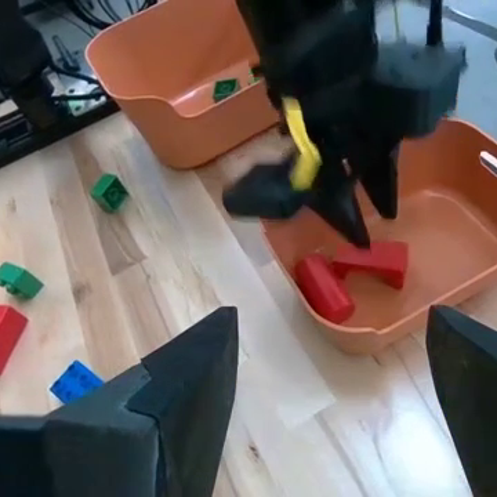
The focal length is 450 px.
Operator: If the arm adds an item to the left end of the row formed by the blue block @ (78, 381) and the red cylinder @ (323, 289), which one does it go next to, the blue block @ (78, 381) or the red cylinder @ (323, 289)?
Robot: the blue block
Operator: If the picture loses rows of pixels from its bottom, does the blue block @ (78, 381) outlast the green block @ (13, 276)?
Robot: no
Operator: In a 180-degree rotated copy of this photo, is the gripper to the right of the blue block @ (78, 381)?
Robot: no
Operator: With image rows numbered from the top starting at zero, is the row number of the blue block @ (78, 381) smaller than that of the green block @ (13, 276)?
Robot: no
Operator: To keep clear of the green block @ (13, 276), should the operator jog the gripper to the right or left, as seen in the camera image?
Robot: right
Operator: To tow the green block @ (13, 276) further from the centre of the photo, which side of it should the rope be tied to, right or left?
Robot: left
